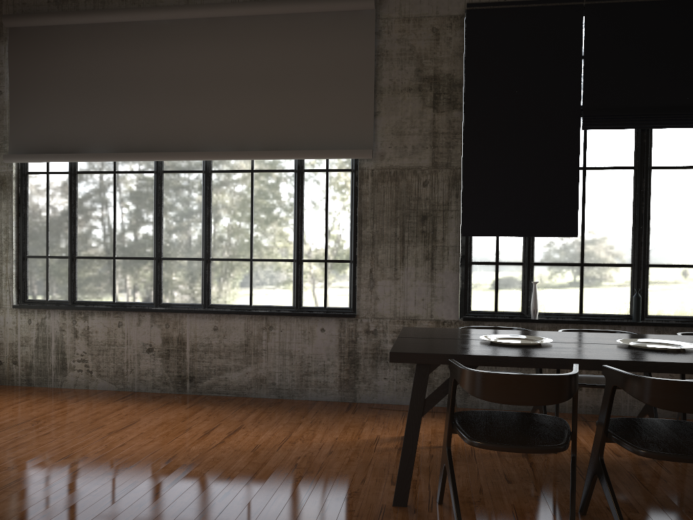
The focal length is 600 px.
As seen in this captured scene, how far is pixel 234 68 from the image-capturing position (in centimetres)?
687

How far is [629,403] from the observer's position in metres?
6.35

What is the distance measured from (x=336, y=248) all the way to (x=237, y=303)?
1.35 m

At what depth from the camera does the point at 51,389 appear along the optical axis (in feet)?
23.7

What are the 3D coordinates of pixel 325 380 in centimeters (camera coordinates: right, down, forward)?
(-24, 115, 683)

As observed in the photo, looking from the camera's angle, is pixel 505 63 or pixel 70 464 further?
pixel 505 63

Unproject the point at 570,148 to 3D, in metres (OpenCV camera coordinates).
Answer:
(2.39, -1.39, 6.40)

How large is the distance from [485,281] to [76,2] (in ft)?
19.2

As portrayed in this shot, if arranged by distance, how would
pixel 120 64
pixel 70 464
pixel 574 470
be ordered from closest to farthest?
pixel 574 470 → pixel 70 464 → pixel 120 64

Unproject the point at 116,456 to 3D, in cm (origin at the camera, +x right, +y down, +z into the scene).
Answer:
(-185, 142, 481)

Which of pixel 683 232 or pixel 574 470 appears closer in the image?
pixel 574 470

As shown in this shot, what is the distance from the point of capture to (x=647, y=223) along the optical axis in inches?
250

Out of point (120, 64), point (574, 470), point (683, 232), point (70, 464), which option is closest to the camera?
point (574, 470)

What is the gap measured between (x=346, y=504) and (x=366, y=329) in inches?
118

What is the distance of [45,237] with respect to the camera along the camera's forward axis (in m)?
7.43

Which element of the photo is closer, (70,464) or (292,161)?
(70,464)

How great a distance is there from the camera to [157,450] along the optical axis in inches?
195

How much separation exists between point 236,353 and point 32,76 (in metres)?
4.16

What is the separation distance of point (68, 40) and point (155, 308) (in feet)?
11.0

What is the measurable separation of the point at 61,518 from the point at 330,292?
151 inches

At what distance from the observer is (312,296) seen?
6.94 m

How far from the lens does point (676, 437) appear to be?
3492mm

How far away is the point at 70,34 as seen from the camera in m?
7.15
